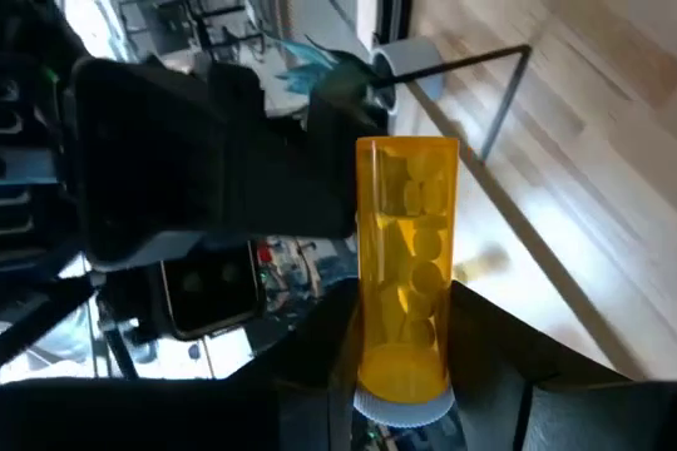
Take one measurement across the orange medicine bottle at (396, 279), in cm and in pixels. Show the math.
Real size ~ 2.1 cm
Endpoints: (360, 279), (451, 279)
Apparent size = 451 - 360 = 91 px
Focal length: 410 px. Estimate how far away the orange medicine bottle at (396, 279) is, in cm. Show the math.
Depth = focal length * real size / apparent size = 410 * 2.1 / 91 = 9.5 cm
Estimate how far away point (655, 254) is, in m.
0.36
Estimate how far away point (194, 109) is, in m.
0.12
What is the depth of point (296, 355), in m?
0.07
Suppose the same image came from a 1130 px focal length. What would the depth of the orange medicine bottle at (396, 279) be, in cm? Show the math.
Depth = focal length * real size / apparent size = 1130 * 2.1 / 91 = 26.1 cm
